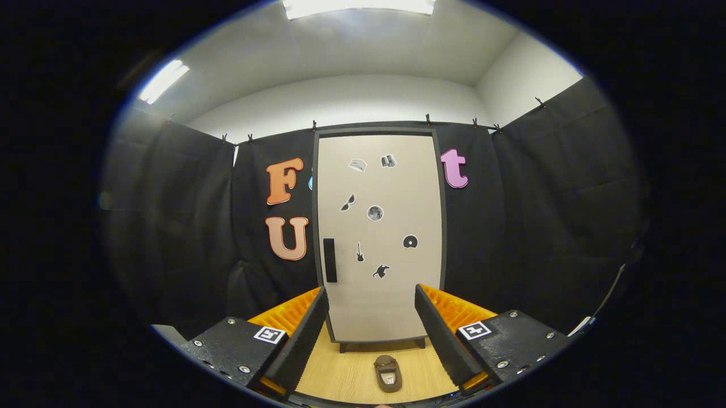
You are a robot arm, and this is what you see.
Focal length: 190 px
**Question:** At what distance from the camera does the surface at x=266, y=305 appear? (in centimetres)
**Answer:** 94.5 centimetres

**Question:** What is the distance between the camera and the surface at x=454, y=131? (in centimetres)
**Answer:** 102.7 centimetres

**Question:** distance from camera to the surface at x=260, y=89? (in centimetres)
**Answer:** 125.8 centimetres

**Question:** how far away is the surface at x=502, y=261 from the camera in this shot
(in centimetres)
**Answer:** 92.7 centimetres

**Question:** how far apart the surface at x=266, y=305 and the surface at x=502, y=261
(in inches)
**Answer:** 62.0 inches

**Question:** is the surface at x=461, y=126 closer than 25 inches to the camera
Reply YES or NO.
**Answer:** NO

